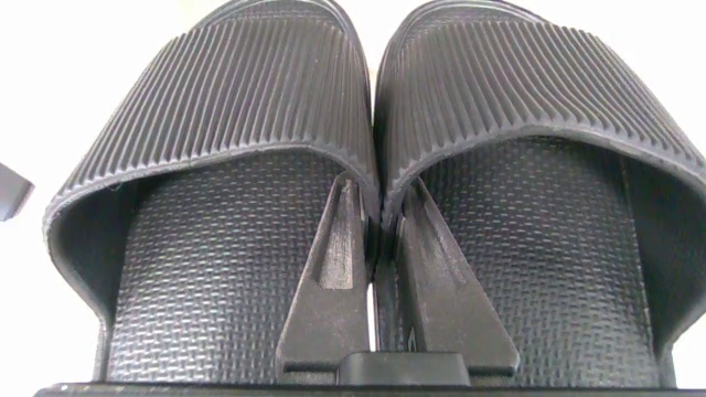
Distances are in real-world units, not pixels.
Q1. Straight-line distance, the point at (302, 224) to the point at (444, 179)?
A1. about 5.7 centimetres

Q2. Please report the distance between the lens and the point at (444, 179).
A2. about 13.9 centimetres

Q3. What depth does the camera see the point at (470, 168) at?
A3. about 14.2 centimetres

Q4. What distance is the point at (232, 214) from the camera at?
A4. about 14.3 centimetres

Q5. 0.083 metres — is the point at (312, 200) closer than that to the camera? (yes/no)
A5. no

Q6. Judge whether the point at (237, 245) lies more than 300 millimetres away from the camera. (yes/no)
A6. no

